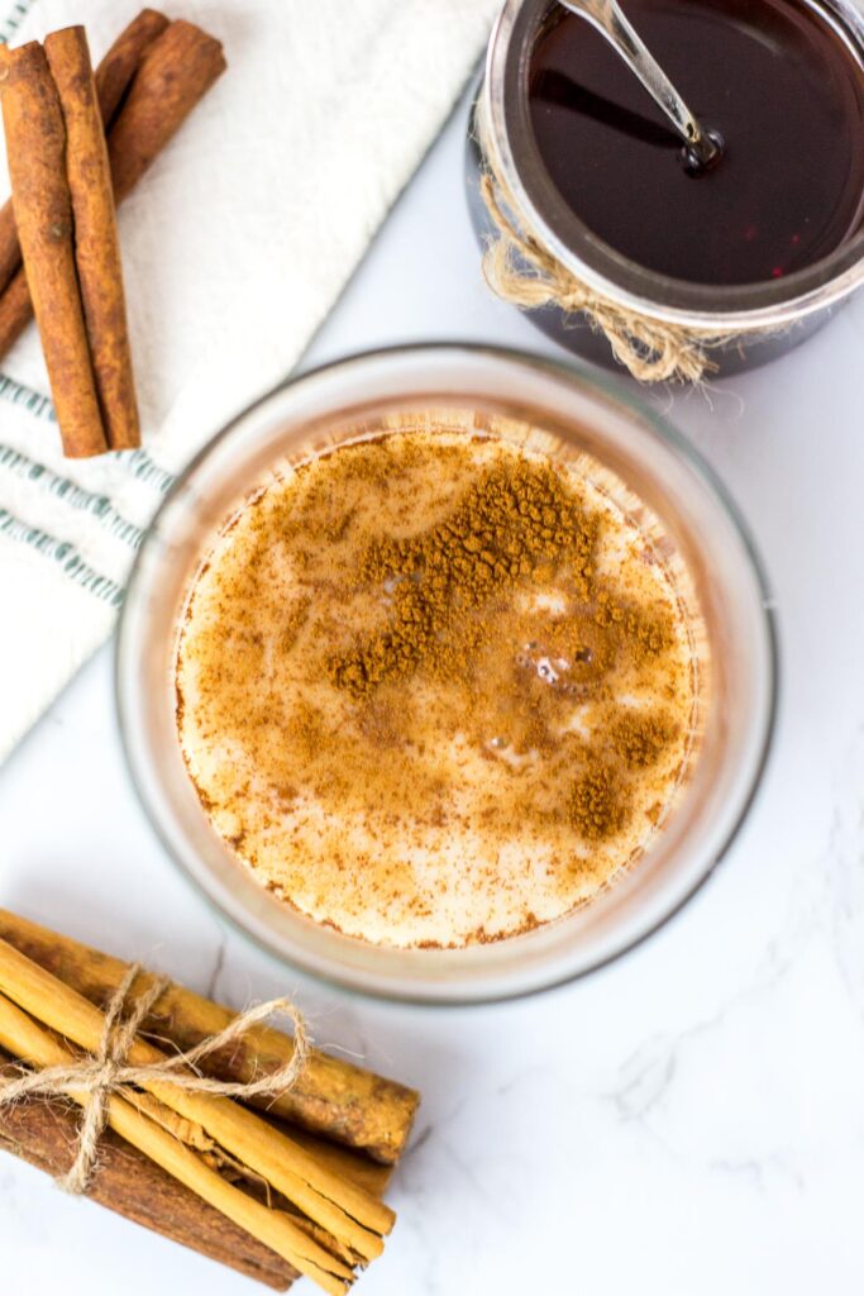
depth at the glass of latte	25.3 centimetres.
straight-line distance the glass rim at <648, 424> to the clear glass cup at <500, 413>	2.3 centimetres.
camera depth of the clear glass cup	25.5 centimetres.
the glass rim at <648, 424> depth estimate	24.2 centimetres.
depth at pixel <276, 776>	25.7 centimetres.
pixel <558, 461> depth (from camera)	25.8 centimetres.
